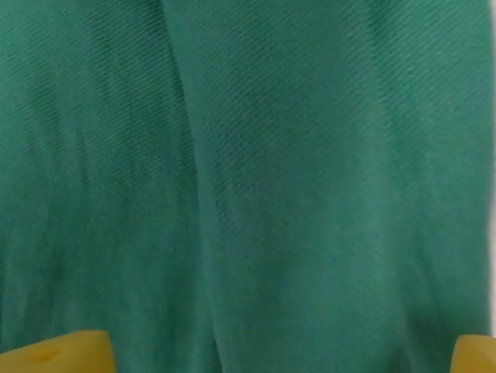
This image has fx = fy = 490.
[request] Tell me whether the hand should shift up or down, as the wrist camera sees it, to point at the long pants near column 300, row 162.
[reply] In the picture, up.
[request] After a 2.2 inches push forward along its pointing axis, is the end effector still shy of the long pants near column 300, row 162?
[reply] No
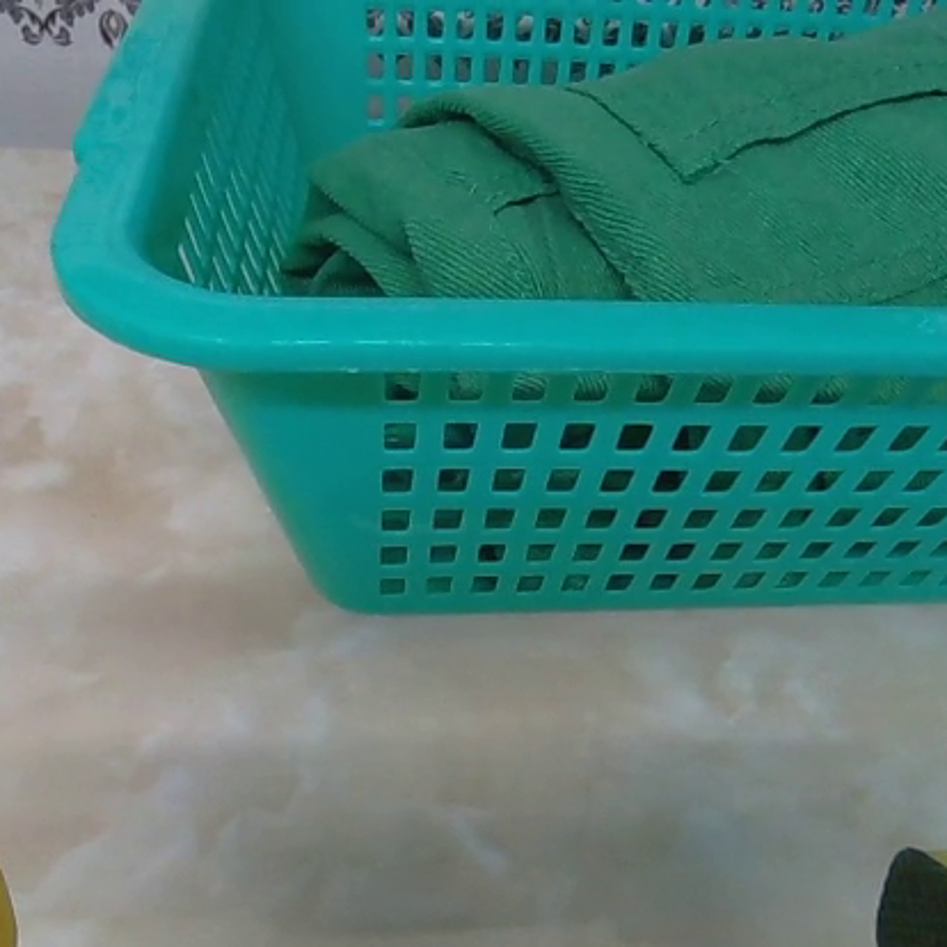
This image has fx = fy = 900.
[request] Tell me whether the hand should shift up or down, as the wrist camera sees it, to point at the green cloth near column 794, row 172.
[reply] In the picture, up.
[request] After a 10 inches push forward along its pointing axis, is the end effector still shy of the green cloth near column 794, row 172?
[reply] No
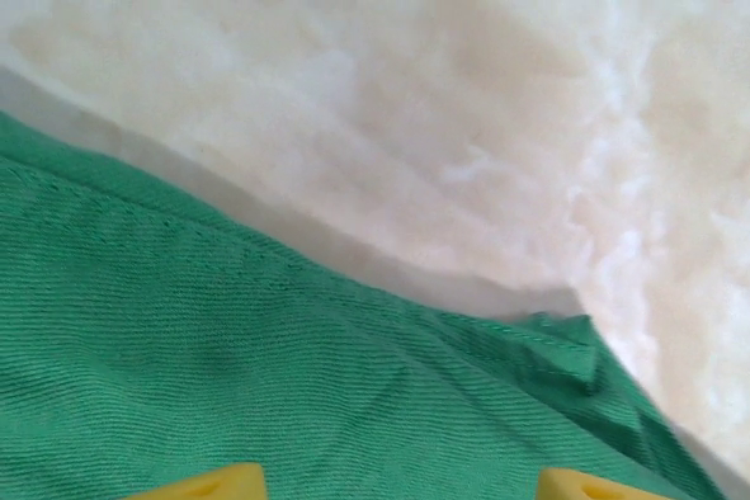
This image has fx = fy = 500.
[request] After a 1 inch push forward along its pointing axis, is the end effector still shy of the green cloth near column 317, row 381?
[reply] Yes
